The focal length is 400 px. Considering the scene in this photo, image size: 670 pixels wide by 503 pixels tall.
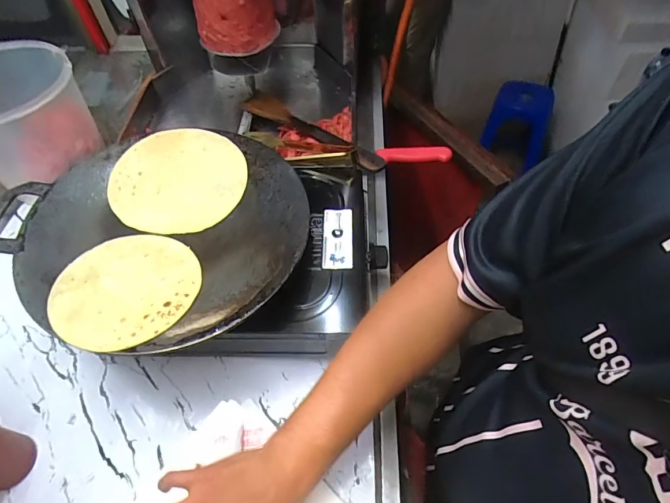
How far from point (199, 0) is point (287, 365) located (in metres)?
0.548

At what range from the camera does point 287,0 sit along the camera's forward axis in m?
0.743

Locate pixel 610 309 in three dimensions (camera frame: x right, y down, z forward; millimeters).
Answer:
(155, 33, 227)

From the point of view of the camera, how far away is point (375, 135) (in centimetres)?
92.0

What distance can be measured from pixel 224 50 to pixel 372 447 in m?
0.635

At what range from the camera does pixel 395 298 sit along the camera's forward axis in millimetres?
393

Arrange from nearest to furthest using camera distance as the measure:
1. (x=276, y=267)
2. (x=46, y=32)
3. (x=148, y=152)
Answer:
(x=276, y=267) → (x=148, y=152) → (x=46, y=32)

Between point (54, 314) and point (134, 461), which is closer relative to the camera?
point (54, 314)

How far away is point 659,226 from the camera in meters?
0.207

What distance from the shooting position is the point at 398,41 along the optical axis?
2.572 feet

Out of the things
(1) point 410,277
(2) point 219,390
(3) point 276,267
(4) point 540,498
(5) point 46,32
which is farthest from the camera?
(5) point 46,32

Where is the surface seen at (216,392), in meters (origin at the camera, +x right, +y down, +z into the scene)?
(-0.152, 0.180, 0.515)

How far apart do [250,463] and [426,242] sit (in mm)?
644

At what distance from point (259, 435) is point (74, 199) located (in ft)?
1.225

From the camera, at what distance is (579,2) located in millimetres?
1861

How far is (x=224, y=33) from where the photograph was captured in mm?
646

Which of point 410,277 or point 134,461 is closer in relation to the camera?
point 410,277

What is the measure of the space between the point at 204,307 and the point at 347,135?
1.258 ft

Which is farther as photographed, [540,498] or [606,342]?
[540,498]

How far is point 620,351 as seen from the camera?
8.70 inches

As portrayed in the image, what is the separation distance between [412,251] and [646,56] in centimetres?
152.0

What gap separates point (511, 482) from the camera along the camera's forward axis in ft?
0.986

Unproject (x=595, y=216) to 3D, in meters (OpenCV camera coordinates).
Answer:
(0.165, -0.022, 0.255)
